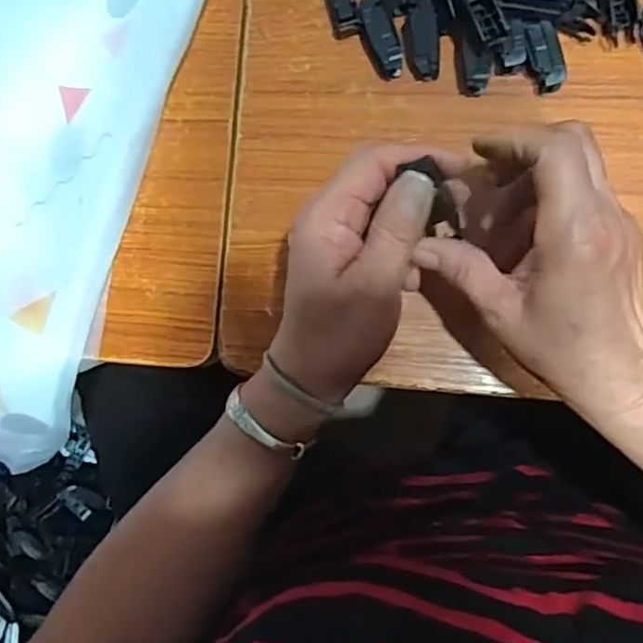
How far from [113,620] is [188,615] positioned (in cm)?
3.6

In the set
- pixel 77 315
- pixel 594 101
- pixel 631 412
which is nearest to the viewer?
pixel 631 412

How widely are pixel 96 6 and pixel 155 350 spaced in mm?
227

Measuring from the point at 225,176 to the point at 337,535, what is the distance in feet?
0.765

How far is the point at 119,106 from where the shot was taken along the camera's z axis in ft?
1.261

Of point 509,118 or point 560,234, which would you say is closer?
point 560,234

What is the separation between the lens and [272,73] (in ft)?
1.266

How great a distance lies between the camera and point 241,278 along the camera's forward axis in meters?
0.388

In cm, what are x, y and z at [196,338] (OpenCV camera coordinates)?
(-7.8, 0.9, 39.0)

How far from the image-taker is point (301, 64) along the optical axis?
0.384 meters

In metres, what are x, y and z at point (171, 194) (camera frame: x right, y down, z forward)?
(-0.097, -0.084, 0.396)

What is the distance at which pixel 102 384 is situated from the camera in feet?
1.690

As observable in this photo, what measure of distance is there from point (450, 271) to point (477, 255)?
0.015m

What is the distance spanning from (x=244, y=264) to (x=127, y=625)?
206 millimetres

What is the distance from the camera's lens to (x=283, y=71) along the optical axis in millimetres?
385

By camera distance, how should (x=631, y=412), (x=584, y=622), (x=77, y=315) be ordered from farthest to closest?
(x=77, y=315) > (x=631, y=412) > (x=584, y=622)

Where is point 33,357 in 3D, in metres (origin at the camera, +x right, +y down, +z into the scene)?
(-0.185, 0.021, 0.400)

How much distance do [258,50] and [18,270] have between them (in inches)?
8.29

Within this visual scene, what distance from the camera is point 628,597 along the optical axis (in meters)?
0.252

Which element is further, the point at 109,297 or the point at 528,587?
the point at 109,297

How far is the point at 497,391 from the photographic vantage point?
14.19 inches

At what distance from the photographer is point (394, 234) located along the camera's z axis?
278mm

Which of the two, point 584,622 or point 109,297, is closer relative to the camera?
point 584,622
